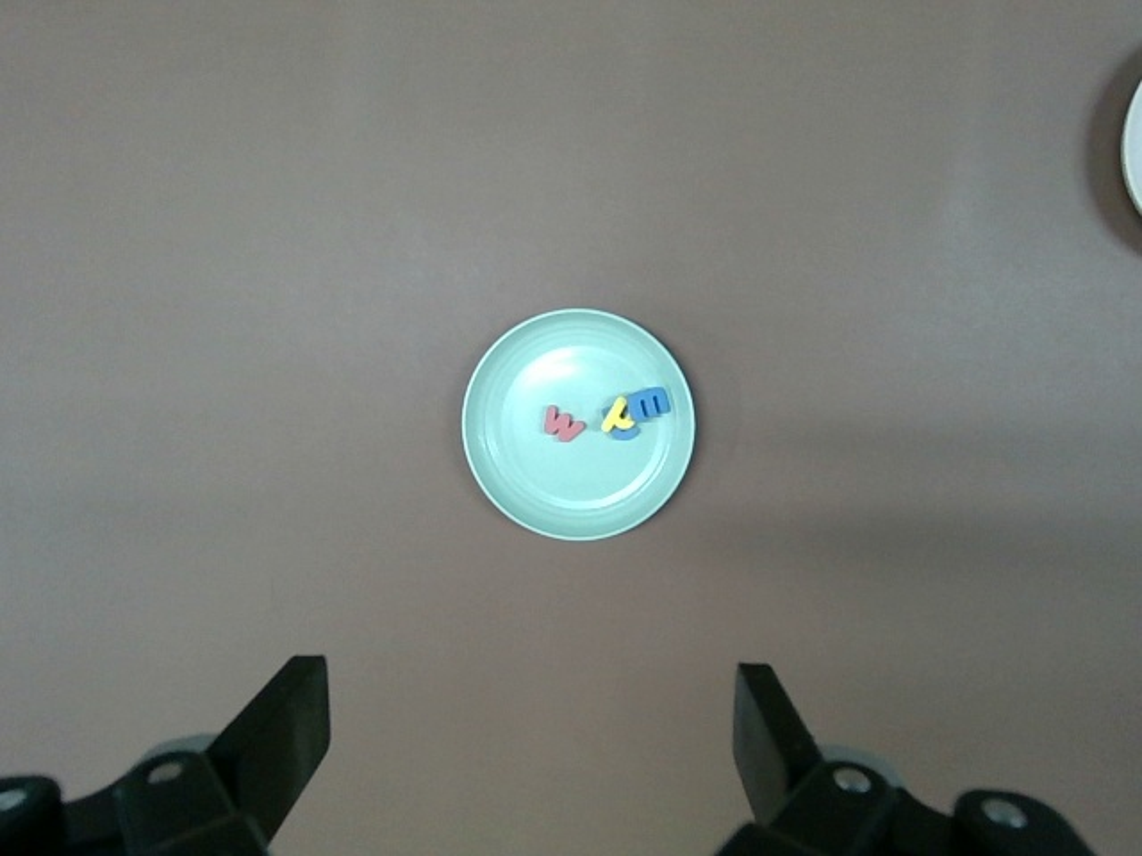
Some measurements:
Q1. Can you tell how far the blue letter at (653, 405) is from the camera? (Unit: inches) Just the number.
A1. 23.3

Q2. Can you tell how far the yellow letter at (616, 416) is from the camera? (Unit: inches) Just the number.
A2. 23.4

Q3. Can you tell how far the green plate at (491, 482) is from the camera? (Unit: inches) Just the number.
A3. 24.1

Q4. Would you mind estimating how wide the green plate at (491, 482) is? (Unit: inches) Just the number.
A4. 7.9

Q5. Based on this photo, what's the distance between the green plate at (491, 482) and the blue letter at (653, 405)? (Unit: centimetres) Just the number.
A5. 15.7

